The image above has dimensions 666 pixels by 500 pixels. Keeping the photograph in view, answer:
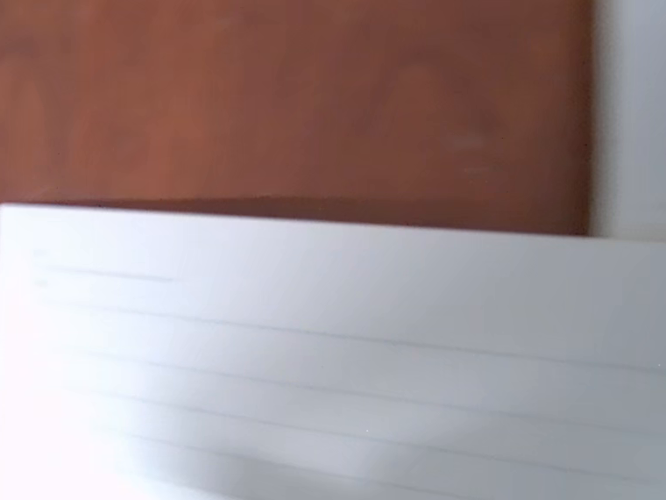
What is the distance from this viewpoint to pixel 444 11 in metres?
0.12

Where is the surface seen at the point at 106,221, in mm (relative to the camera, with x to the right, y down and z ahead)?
(-48, -6, 121)

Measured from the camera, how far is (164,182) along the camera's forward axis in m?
0.12

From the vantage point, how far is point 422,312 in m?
0.12

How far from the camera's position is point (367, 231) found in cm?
12.2

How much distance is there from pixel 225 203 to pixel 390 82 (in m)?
0.04

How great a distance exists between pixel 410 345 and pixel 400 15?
5.6 centimetres

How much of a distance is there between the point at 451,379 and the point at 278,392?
33 mm

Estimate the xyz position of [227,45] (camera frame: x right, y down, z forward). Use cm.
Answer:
(-2.2, -3.7, 12.2)

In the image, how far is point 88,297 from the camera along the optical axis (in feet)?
0.40

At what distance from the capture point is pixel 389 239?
0.400 feet

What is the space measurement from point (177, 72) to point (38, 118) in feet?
0.10

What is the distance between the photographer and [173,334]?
4.77 inches

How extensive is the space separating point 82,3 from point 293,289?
0.230 ft

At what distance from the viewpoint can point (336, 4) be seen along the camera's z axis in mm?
122

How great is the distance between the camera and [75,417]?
121 mm

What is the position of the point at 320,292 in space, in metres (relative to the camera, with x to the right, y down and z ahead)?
(-0.003, 0.008, 0.122)
